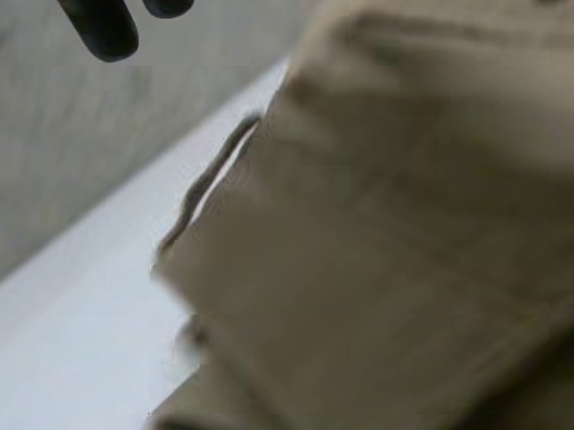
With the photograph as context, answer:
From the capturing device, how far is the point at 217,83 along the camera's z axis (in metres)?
0.665

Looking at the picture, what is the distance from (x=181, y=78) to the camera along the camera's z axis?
644mm

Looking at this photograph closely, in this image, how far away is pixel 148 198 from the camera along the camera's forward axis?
1.717 feet

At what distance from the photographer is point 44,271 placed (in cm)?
50.9

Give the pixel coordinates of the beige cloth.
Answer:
[474, 285]

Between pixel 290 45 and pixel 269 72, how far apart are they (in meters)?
0.047

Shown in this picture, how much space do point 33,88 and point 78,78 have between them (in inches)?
1.61

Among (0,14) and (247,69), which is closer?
(0,14)

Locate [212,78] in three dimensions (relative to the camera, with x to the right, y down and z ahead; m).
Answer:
(-0.078, -0.147, 0.663)

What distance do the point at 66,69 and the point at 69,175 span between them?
99 millimetres

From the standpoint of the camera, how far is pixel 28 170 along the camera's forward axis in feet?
1.888

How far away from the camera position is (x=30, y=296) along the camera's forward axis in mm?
468

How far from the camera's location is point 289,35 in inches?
27.90

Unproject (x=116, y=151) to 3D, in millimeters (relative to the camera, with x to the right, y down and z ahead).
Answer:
(-165, -62, 615)

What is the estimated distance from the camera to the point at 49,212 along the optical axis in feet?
1.923

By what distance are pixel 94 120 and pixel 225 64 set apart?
0.502 ft
